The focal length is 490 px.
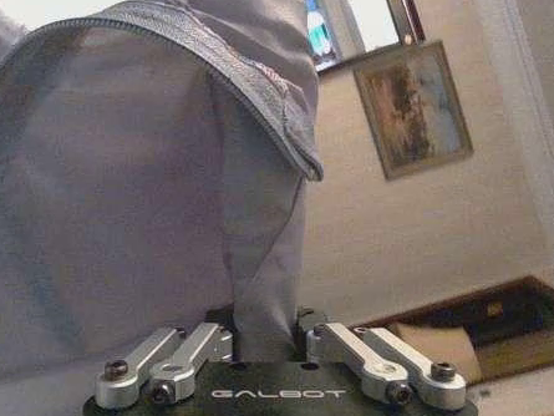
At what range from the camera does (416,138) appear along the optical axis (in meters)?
3.563

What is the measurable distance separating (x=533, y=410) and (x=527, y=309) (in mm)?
1424

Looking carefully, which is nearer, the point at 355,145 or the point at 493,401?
the point at 493,401

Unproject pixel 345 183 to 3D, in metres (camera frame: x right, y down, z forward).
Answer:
(0.497, -0.179, 3.640)

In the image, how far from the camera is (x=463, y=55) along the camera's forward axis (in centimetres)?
348.1

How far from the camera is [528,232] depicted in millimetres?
3631

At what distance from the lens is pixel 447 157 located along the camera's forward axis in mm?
3575

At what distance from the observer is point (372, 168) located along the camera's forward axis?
11.863 ft

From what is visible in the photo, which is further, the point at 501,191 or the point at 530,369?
the point at 501,191

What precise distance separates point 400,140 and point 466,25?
2.919ft

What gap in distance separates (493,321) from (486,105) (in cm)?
153.0

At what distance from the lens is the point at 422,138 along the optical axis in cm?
356.0

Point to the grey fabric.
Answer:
[158, 192]

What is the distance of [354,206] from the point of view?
12.003 ft

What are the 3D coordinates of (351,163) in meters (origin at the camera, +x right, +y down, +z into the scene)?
(0.539, -0.323, 3.616)

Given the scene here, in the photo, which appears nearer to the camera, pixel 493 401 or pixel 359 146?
pixel 493 401

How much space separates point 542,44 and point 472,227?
1.291 meters

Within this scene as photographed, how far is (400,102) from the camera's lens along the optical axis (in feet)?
11.576
